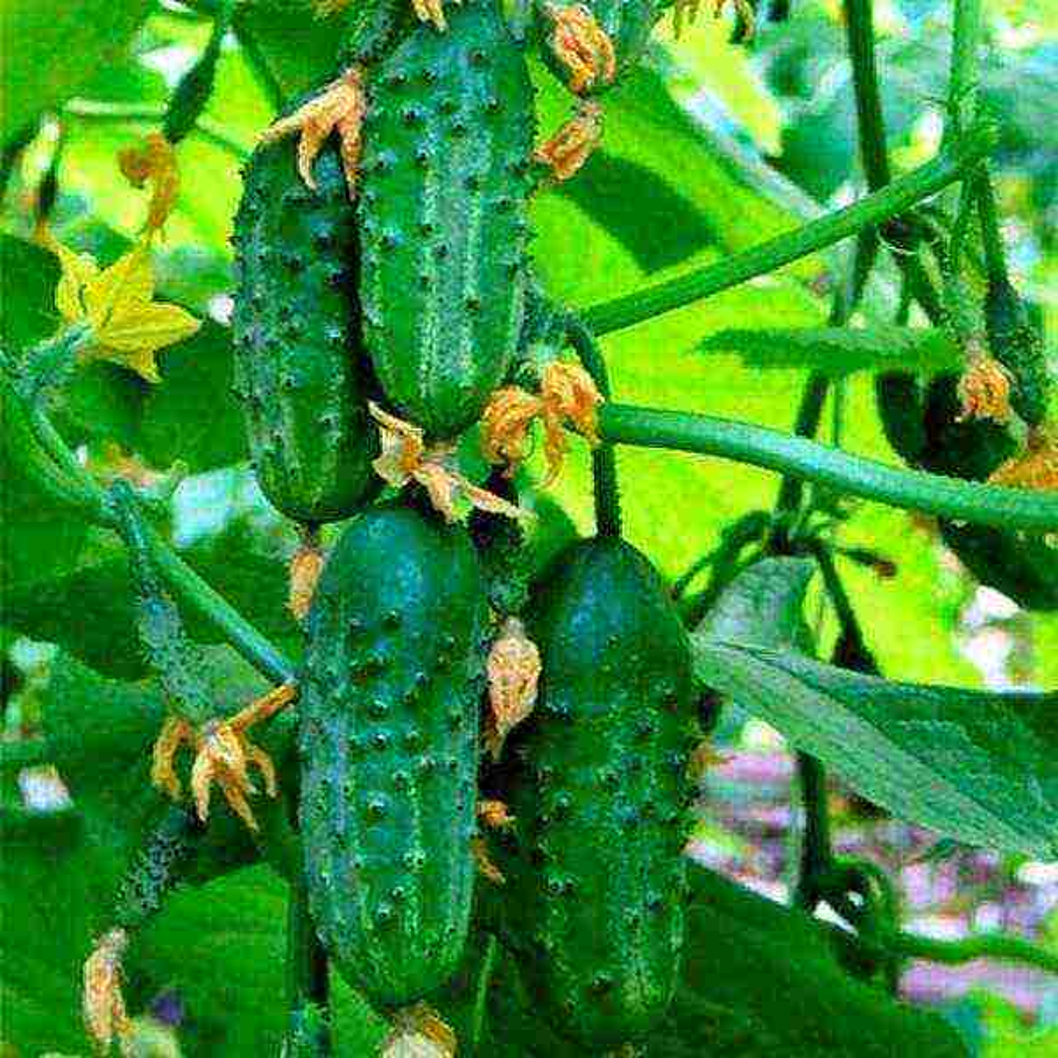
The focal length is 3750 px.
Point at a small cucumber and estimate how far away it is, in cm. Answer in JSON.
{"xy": [603, 796], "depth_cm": 72.8}
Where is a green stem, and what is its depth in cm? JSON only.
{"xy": [796, 238], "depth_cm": 77.5}
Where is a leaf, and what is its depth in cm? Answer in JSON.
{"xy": [840, 348], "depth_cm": 86.4}
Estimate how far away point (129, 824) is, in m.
0.81
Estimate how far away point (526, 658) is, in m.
0.72
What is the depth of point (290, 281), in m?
0.72
